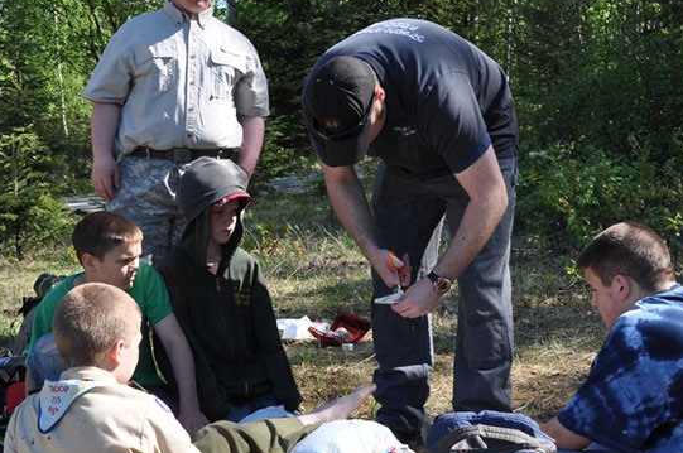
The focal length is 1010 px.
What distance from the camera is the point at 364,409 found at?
5270mm

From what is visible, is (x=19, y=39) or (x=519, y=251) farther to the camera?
(x=19, y=39)

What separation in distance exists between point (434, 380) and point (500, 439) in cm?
268

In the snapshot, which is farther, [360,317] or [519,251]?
[519,251]

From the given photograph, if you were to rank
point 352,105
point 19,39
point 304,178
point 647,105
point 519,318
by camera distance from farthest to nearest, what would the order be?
point 19,39
point 304,178
point 647,105
point 519,318
point 352,105

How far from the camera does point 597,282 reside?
3348 millimetres

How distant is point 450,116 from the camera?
12.6 ft

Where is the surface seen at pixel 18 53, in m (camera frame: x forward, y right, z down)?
(25.91, -8.02, -4.29)

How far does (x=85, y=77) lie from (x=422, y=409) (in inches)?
1453

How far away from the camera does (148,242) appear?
524 centimetres

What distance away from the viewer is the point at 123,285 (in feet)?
14.1

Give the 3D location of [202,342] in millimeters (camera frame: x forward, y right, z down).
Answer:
(4683, -637, 535)

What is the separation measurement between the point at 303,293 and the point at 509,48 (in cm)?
1403

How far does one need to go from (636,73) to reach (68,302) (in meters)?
10.6

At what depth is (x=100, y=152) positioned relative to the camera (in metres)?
5.29

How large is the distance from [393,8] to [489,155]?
43.8ft

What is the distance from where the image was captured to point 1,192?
11.1 metres

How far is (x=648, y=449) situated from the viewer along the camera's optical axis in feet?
10.4

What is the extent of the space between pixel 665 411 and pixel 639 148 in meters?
8.34

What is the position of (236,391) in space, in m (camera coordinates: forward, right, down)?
(4.70, -0.48, 0.77)

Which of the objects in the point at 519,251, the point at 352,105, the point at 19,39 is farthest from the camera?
the point at 19,39

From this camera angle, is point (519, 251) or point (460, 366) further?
point (519, 251)

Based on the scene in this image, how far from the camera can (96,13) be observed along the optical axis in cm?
3278
